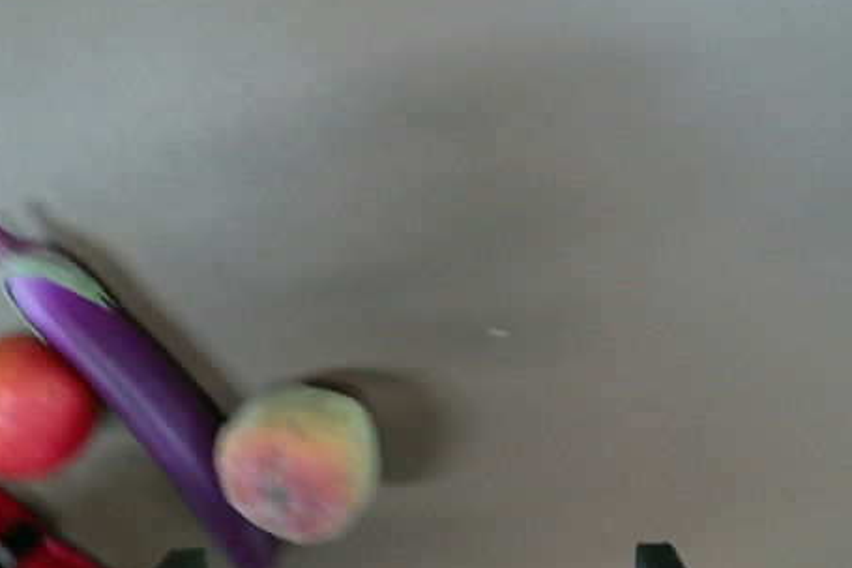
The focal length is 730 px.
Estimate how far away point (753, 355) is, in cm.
34.5
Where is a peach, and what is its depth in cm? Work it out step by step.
Location: (298, 450)
Edges: (265, 527), (333, 391)
Size in the image = √((333 - 265)² + (527 - 391)²) = 152 px
Actual size ≈ 7.4 cm
Depth = focal length × actual size / size in the image = 730 × 7.4 / 152 = 35.5 cm
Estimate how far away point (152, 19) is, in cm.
34.3
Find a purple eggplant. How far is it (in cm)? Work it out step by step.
Location: (60, 300)
Edges: (108, 405), (167, 354)
Size in the image = √((167 - 108)² + (405 - 354)²) = 78 px
Actual size ≈ 3.9 cm
Depth = focal length × actual size / size in the image = 730 × 3.9 / 78 = 36.5 cm
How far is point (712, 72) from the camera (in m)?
0.305
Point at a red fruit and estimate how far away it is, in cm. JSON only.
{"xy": [14, 409], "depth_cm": 36.7}
